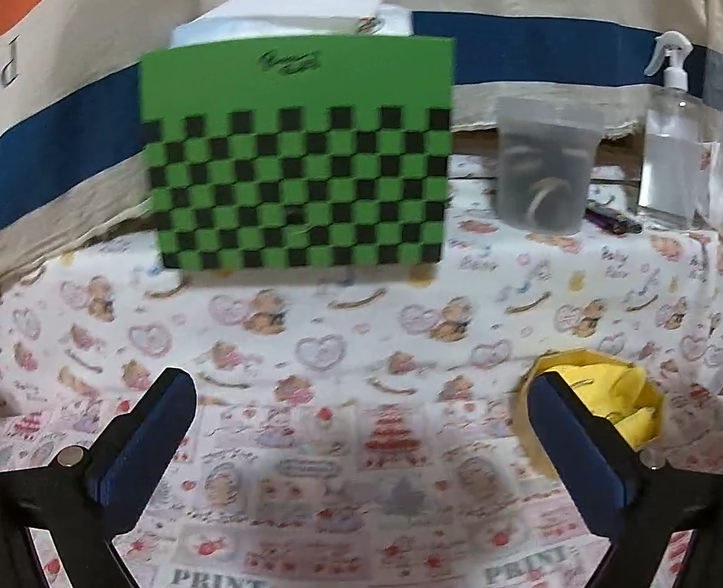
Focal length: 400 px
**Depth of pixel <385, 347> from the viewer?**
about 11.4 inches

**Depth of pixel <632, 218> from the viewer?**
about 13.2 inches

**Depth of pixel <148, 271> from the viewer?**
about 9.7 inches

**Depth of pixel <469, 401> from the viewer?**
about 12.2 inches

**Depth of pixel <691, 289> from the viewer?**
about 11.9 inches

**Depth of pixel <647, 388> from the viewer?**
about 10.2 inches

